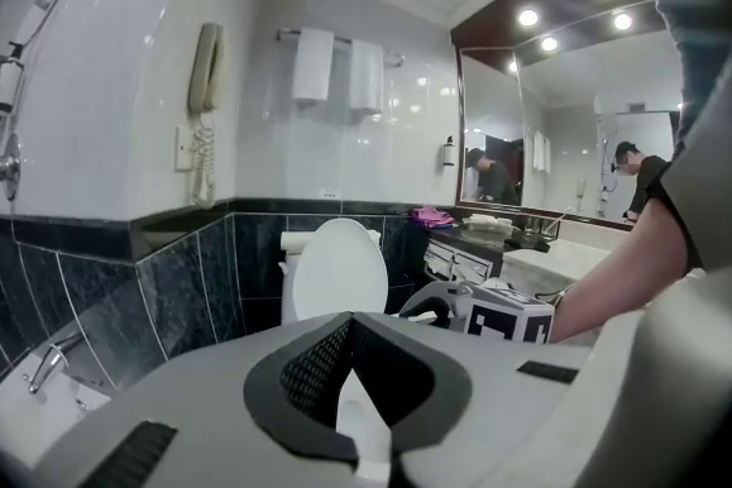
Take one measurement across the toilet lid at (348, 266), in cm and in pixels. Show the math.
True span ≈ 31.9 cm
Opposite edges: (296, 271), (383, 263)
Span in pixels = √((383 - 296)² + (271 - 263)²) = 87 px
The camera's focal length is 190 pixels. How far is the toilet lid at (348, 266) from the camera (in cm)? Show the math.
Depth = focal length × true span / span in pixels = 190 × 31.9 / 87 = 69.7 cm
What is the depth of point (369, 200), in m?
0.898
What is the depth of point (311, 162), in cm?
78.9
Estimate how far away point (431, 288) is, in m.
0.240
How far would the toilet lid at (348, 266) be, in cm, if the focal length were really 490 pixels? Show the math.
Depth = focal length × true span / span in pixels = 490 × 31.9 / 87 = 179.7 cm
